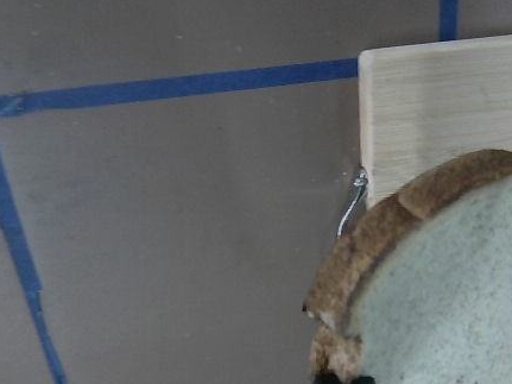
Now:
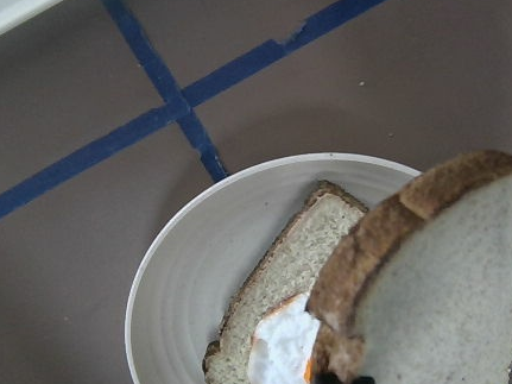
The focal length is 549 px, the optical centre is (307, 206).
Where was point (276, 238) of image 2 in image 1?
out of view
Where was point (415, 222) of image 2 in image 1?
moved
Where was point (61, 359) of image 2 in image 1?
out of view
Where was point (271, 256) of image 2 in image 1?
out of view
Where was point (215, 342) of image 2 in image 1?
out of view
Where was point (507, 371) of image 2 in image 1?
moved
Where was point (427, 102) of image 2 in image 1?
out of view
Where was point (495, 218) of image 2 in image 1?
moved
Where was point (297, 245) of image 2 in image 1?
out of view
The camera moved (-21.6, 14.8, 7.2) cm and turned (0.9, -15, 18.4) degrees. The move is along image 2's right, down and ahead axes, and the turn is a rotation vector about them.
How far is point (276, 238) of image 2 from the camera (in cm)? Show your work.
In image 1: out of view, so can't triangulate
Depth by eye: about 27.6 cm
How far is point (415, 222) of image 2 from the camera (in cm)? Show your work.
In image 1: it moved, so can't triangulate
Depth by eye: about 14.4 cm
